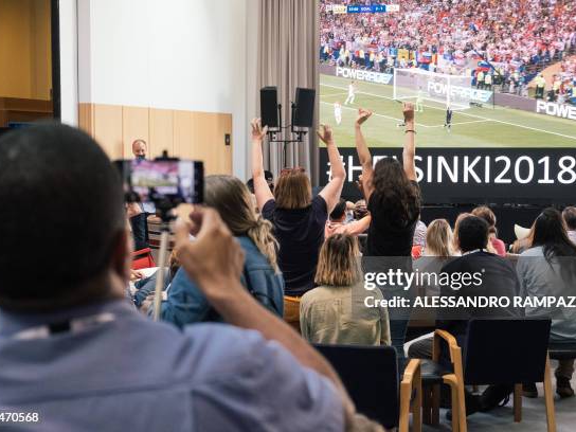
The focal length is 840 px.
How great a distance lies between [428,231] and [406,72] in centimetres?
714

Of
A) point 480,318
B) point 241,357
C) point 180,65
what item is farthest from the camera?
point 180,65

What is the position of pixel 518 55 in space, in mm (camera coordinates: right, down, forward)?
(3244, -2260, 11824)

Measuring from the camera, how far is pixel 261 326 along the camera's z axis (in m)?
1.03

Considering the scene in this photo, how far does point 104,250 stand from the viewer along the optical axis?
875 millimetres

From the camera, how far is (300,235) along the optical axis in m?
4.44

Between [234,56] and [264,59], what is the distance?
46cm

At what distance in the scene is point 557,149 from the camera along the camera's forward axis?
38.3 feet

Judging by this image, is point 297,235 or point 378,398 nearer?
point 378,398

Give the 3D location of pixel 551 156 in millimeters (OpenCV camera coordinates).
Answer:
(3665, -833, 11688)

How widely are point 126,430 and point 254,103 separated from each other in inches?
477

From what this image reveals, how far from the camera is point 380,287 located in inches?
176

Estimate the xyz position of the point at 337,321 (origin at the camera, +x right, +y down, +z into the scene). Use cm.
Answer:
(23, 50, 400)

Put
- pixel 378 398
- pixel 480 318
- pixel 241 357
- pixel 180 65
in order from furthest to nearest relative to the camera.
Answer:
pixel 180 65 → pixel 480 318 → pixel 378 398 → pixel 241 357

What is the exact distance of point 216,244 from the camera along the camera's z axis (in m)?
1.06

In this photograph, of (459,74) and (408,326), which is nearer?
(408,326)

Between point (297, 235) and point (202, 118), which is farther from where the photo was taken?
point (202, 118)

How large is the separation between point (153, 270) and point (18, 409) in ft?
12.1

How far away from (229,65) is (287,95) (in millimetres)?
981

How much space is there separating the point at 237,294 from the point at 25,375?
304 millimetres

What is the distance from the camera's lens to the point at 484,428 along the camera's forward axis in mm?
4887

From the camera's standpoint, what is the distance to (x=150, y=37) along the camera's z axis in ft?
32.3

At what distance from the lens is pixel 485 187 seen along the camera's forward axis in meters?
11.7
